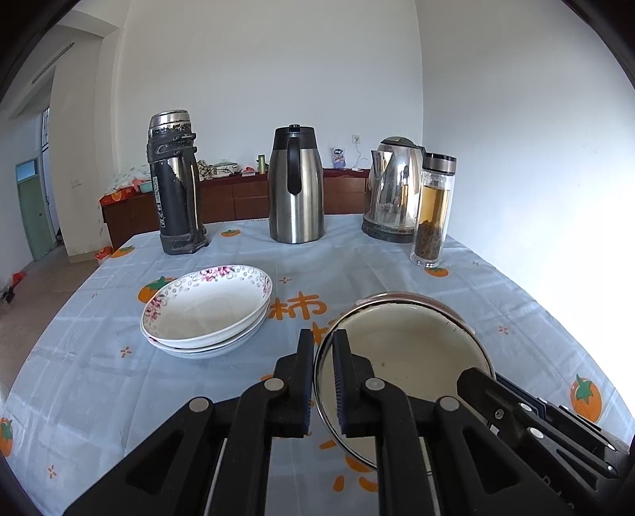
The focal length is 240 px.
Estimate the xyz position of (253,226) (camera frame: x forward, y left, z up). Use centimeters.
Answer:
(64.4, 18.3, 13.0)

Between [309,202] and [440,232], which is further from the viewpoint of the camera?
[309,202]

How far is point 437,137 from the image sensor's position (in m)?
2.003

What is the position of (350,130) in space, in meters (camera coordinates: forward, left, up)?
(2.196, -0.310, 1.474)

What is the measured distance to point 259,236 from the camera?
0.573m

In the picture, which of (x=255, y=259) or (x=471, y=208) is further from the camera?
(x=471, y=208)

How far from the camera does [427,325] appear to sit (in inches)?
5.77

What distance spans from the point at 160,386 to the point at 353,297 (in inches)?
11.20

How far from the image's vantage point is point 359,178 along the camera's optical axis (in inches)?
82.14

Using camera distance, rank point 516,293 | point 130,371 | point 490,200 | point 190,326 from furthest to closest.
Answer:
point 490,200, point 516,293, point 190,326, point 130,371

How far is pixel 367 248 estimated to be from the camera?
0.513 metres

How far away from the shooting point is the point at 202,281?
0.336m

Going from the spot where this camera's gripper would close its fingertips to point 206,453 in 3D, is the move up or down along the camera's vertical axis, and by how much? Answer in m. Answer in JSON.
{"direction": "down", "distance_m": 0.018}

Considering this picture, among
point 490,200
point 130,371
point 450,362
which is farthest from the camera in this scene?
point 490,200

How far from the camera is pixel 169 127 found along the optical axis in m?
0.364

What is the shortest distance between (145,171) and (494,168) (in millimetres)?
3230

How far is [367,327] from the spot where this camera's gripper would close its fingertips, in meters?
0.033

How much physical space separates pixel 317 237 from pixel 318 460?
1.499 feet

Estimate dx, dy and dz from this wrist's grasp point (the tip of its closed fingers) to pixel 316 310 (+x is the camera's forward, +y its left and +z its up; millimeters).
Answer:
(198, 5, -16)

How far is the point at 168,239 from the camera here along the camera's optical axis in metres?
0.472

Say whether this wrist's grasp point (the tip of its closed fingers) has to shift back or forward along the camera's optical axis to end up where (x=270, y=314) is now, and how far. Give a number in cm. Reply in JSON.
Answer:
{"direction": "forward", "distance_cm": 19.0}

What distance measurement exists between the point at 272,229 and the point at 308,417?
0.511 metres

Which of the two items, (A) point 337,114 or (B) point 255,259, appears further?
(A) point 337,114

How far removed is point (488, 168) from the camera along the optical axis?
4.759 feet

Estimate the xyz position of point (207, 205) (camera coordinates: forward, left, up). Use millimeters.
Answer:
(1997, 1027, 616)

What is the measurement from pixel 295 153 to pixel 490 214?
180.6cm

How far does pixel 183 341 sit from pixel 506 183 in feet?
6.530
